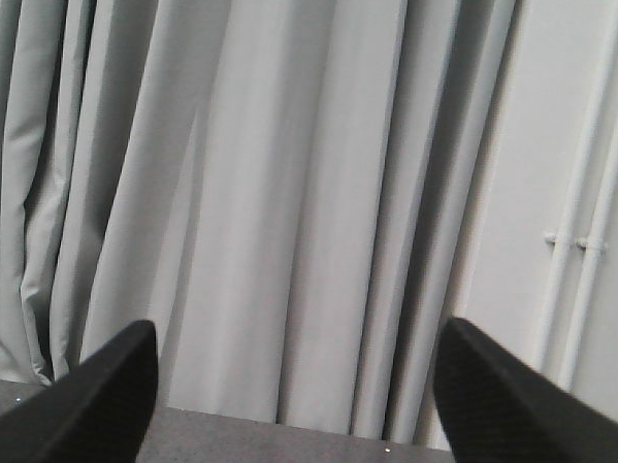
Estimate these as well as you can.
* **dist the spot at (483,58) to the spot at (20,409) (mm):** 765
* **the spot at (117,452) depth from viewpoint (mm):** 88
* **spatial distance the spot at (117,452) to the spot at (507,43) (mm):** 793
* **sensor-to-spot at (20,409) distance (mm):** 78
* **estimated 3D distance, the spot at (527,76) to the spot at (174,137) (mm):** 519
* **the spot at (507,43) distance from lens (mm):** 741
